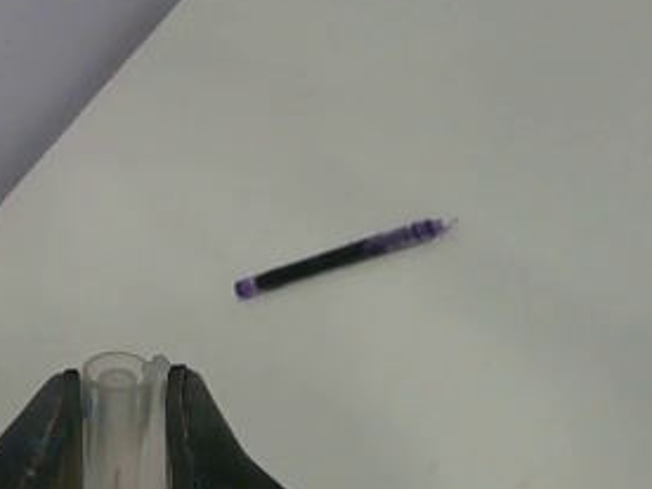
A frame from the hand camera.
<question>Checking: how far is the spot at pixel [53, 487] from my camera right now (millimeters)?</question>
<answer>The range from the camera to the spot at pixel [53, 487] is 94 mm.</answer>
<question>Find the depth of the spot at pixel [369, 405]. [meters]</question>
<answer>Along the camera's viewing axis, the spot at pixel [369, 405] is 0.419 m out.</answer>
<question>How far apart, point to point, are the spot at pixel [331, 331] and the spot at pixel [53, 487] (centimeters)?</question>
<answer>The straight-line distance between the spot at pixel [331, 331] and the spot at pixel [53, 487] is 36.1 cm.</answer>
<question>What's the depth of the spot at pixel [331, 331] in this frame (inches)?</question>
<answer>In camera coordinates, the spot at pixel [331, 331] has a depth of 17.9 in.</answer>
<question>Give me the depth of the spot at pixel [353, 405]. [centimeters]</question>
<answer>The estimated depth of the spot at pixel [353, 405] from the camera is 42.3 cm.</answer>
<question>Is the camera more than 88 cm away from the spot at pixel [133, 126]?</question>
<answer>Nope.</answer>
